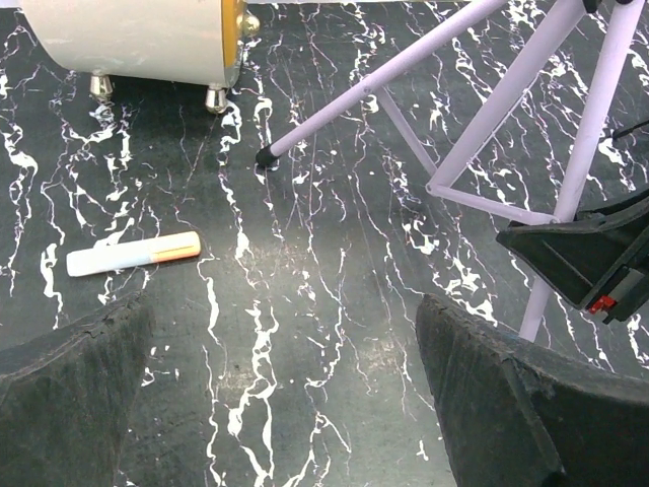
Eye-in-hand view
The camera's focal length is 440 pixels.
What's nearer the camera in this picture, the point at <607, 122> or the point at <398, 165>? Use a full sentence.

Between the point at <607, 122> and the point at <398, 165>, the one more in the foreground is the point at <398, 165>.

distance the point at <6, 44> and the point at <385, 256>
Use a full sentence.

In the real scene, the point at <6, 44> and the point at <385, 256> are separated by 49.4 centimeters, point to point.

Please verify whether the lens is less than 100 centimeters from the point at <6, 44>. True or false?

True.

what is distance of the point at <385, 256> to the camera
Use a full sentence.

The point at <385, 256> appears at a camera distance of 45.0 centimeters.

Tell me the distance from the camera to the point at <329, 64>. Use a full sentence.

Along the camera's viewing axis, the point at <329, 64> is 55.8 centimeters out.

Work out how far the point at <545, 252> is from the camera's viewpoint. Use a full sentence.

The photo places the point at <545, 252> at a depth of 33.4 centimeters.

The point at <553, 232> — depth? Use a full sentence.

The point at <553, 232> lies at roughly 32.3 centimeters from the camera.

